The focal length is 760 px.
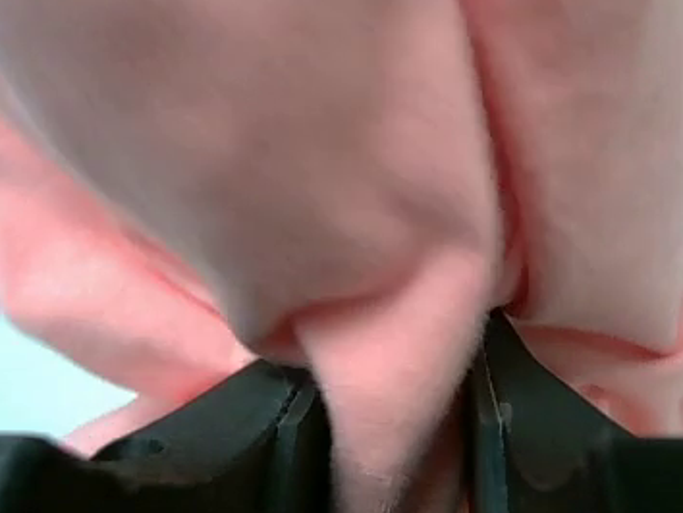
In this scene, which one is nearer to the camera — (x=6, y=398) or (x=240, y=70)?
(x=240, y=70)

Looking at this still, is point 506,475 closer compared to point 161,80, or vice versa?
point 506,475

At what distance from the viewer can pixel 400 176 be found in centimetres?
9.5

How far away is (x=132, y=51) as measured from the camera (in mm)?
85

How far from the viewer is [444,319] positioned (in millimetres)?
99

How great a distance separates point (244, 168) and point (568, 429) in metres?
0.048

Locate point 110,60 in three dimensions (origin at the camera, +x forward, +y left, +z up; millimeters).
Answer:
(86, 25, 22)

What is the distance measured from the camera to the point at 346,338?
10.0 centimetres

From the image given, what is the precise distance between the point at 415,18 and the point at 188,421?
5.4 centimetres

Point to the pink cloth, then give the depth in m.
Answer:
(309, 49), 0.087 m

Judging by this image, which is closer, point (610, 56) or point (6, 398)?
point (610, 56)

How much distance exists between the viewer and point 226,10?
8.3 centimetres

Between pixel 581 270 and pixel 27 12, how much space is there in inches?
3.16

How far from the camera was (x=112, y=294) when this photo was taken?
0.119 m

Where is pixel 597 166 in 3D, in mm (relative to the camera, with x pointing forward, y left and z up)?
(103, -36, 13)

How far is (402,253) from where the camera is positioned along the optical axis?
0.099m

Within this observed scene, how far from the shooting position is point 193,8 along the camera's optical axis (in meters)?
0.083
